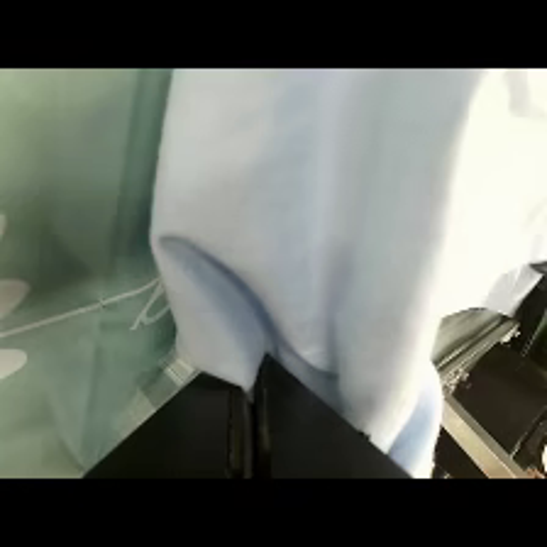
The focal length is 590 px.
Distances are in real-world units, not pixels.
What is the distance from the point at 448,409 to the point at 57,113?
46.2 centimetres

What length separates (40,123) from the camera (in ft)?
0.395

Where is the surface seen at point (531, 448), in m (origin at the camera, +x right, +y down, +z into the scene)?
(0.250, 0.150, 0.531)

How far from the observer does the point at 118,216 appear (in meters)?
0.149

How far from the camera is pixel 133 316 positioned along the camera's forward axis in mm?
175

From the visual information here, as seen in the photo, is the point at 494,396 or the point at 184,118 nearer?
the point at 184,118

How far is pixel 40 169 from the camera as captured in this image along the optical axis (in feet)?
0.415

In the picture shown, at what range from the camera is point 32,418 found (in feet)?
0.551

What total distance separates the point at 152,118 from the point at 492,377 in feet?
1.742

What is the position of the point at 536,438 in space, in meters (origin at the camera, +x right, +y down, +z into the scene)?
(0.259, 0.144, 0.541)

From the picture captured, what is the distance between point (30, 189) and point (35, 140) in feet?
0.037

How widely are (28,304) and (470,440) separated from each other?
44.2cm

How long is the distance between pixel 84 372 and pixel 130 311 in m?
0.022

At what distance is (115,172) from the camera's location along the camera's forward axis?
141mm

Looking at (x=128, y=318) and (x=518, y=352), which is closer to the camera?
(x=128, y=318)

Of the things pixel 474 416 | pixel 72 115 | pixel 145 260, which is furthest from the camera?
pixel 474 416

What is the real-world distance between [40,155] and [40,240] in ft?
0.071

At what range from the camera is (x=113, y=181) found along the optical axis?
0.466ft

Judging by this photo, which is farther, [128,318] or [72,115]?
[128,318]

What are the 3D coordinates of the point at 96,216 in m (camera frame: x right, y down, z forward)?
(-0.039, -0.016, 0.144)

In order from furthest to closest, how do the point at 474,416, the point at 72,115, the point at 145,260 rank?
1. the point at 474,416
2. the point at 145,260
3. the point at 72,115

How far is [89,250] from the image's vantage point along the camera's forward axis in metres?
0.149

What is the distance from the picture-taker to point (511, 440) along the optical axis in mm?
534
